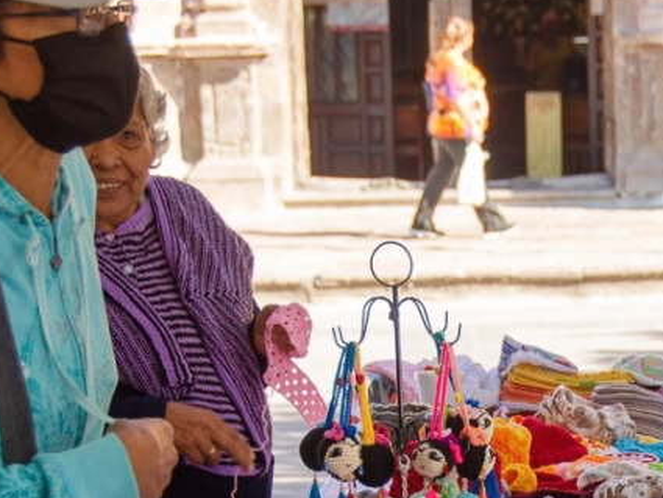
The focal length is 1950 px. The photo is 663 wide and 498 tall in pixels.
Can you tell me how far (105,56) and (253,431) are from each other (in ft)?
5.37

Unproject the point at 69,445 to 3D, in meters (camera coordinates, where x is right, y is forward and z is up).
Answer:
(-0.36, 2.70, -0.27)

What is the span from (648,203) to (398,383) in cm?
1424

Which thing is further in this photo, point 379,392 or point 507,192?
point 507,192

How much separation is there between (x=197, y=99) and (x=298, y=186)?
1.51 m

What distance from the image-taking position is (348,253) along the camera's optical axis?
14.5 metres

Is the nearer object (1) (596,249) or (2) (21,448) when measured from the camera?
(2) (21,448)

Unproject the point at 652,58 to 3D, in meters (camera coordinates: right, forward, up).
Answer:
(2.98, 17.94, 1.77)

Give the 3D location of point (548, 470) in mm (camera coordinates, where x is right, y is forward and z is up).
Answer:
(501, 4482, -514)

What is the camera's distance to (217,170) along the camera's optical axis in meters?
18.1

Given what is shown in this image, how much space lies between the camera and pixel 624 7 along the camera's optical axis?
1806 cm

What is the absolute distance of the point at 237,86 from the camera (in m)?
18.2

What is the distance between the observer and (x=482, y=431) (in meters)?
3.80

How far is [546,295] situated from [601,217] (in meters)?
3.88

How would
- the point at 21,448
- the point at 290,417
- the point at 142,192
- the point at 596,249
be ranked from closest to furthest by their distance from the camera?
the point at 21,448 < the point at 142,192 < the point at 290,417 < the point at 596,249

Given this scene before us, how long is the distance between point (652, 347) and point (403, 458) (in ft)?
22.5

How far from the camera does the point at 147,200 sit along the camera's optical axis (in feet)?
13.9

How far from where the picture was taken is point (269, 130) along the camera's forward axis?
1849 centimetres

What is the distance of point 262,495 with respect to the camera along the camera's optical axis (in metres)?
4.32

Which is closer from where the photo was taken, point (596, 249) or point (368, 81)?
point (596, 249)

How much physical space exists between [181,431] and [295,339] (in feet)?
2.93

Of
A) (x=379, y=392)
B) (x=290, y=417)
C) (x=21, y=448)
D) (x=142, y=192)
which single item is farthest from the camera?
(x=290, y=417)

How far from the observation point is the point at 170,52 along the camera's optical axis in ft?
59.6
